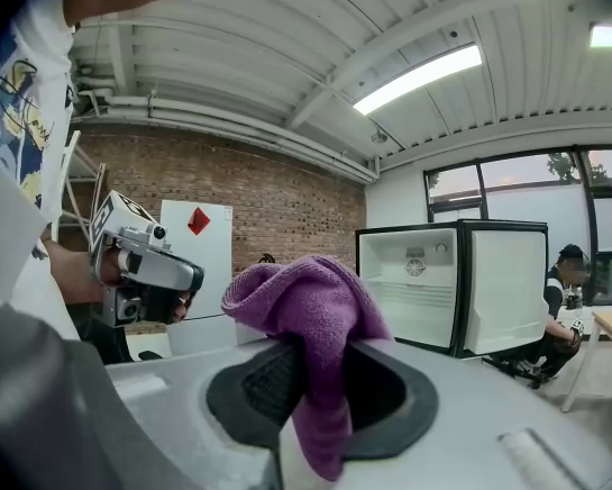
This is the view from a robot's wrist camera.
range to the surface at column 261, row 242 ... 1.929 metres.
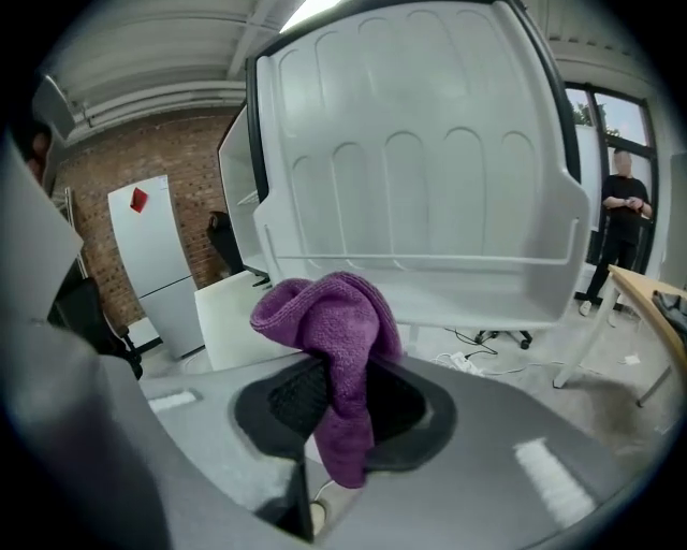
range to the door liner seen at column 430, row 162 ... 0.129 metres.
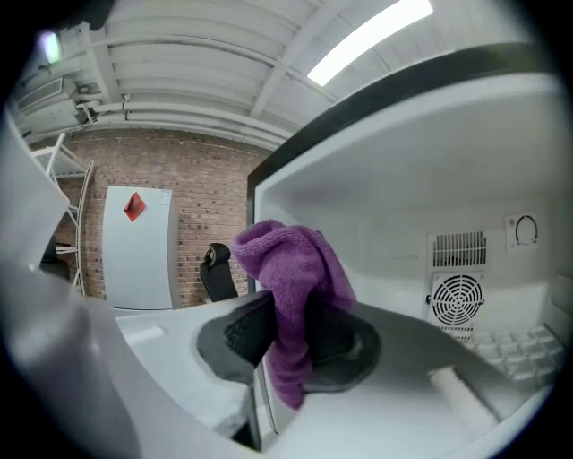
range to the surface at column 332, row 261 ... 0.087 metres.
